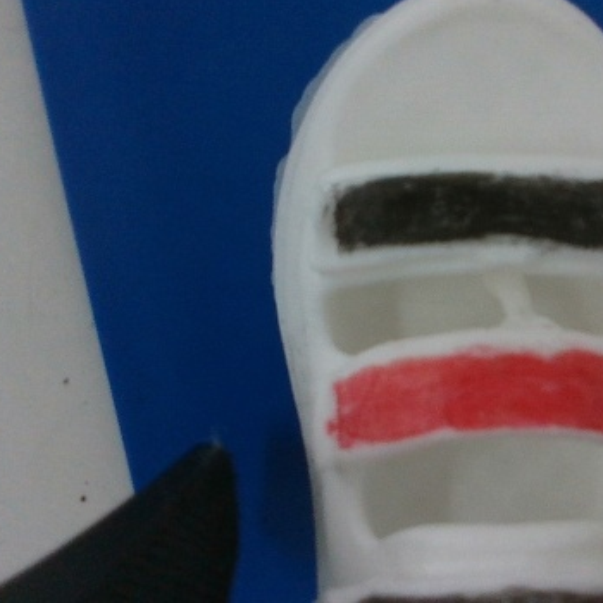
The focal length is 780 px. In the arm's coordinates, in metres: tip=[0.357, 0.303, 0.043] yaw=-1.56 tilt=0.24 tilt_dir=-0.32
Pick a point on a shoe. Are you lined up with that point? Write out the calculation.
Shoe: at (493, 207)
Going straight down, the gripper lands at: (459, 498)
Error right in the picture ≈ 0.001 m
Error up in the picture ≈ 0.045 m
Picture right, in the arm's axes = (cos(yaw), sin(yaw)) = (cos(-1.56), sin(-1.56)) = (0.011, -1.000)
Picture up, in the arm's axes = (-sin(yaw), cos(yaw)) = (1.000, 0.011)
Move = error right · picture right + error up · picture up = 0.001 · (0.011, -1.000) + 0.045 · (1.000, 0.011) = (0.045, -0.001) m
Goal = tip + move = (0.357, 0.303) + (0.045, -0.001) = (0.402, 0.302) m
Length of the move = √(0.045² + (-0.001)²) = 0.045 m
Lined up (within 0.02 m)? 0.045 ≥ 0.02, so no
